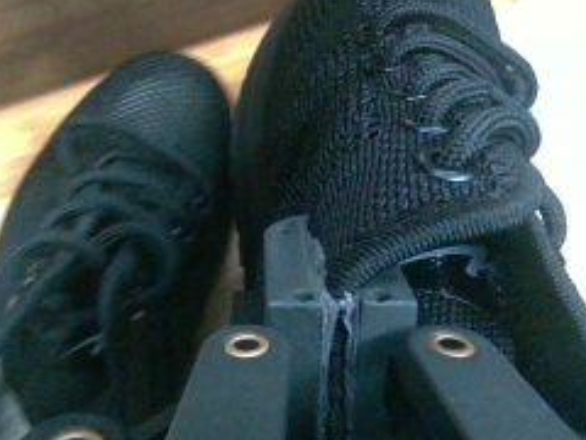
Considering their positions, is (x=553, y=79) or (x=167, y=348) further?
(x=553, y=79)

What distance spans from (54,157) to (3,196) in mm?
73

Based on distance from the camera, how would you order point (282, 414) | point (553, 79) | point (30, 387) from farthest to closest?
1. point (553, 79)
2. point (30, 387)
3. point (282, 414)

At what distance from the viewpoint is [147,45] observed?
1.067 ft

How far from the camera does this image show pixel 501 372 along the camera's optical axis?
0.228 ft

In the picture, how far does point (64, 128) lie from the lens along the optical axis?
0.21 m

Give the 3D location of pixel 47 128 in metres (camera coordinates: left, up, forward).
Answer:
(0.134, 0.050, 0.283)

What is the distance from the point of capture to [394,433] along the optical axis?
84 mm

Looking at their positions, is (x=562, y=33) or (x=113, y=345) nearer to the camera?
(x=113, y=345)

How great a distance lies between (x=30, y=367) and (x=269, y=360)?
0.14 meters

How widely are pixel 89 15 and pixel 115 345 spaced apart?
24.9cm

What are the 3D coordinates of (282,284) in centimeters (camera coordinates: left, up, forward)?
(0.2, -1.1, 8.6)

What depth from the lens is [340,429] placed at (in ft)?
0.27

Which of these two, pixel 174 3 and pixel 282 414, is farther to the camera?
pixel 174 3

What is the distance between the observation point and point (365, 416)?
0.09 metres

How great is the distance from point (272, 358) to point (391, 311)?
2.2 cm

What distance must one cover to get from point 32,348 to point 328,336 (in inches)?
5.38

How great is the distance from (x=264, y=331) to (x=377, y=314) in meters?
0.02

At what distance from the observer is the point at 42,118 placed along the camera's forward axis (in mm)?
285

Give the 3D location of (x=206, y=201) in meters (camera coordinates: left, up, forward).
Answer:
(0.035, 0.007, 0.211)

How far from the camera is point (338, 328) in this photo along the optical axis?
86 mm

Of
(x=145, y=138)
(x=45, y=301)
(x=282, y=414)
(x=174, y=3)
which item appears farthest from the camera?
(x=174, y=3)

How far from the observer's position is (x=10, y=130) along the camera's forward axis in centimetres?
27.6
